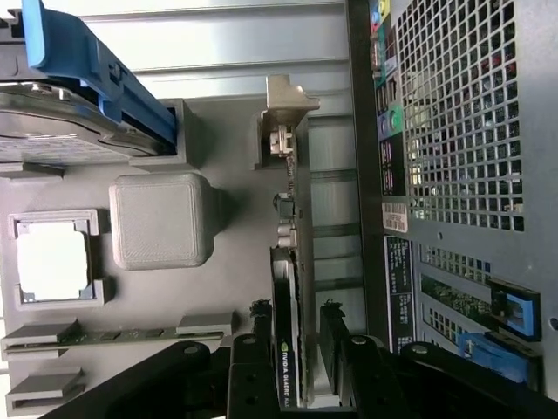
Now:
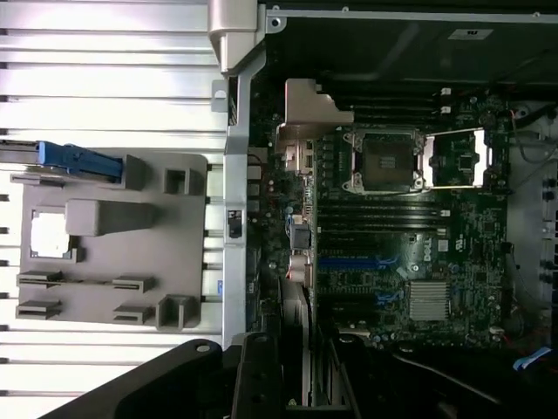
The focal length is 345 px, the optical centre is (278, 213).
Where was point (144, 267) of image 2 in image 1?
[219, 298]
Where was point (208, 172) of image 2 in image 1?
[310, 128]
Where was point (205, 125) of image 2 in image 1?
[297, 49]
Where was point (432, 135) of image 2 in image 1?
out of view
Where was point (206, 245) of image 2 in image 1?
[317, 252]
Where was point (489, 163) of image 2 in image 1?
out of view
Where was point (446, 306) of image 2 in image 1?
out of view
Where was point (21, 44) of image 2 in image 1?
out of view
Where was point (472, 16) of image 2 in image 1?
out of view
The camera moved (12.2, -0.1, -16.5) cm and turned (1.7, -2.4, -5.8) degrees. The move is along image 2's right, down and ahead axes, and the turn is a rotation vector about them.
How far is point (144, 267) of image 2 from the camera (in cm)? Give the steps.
Same point in image 1: (219, 298)
Lens distortion: small
With the camera's turn undone = (219, 298) rotated by (-1.7, 2.4, 5.8) degrees = (225, 303)
Shift in x = 225 - 144 = 81 px
Pixels from centre = 225 - 278 = -53 px
Depth = (focal length * move right - pixels from centre * move ahead) / shift = (345 * 12.2 - (-53) * (-16.5)) / 81 = (4209 - 874.5) / 81 = 3334.5 / 81 = 41.2 cm
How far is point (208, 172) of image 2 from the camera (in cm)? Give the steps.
Same point in image 1: (310, 128)
Lens distortion: small
With the camera's turn undone = (310, 128) rotated by (-1.7, 2.4, 5.8) degrees = (332, 143)
Shift in x = 332 - 208 = 124 px
Pixels from centre = 332 - 278 = 54 px
Depth = (focal length * move right - pixels from centre * move ahead) / shift = (345 * 12.2 - 54 * (-16.5)) / 124 = (4209 - (-891)) / 124 = 5100 / 124 = 41.1 cm
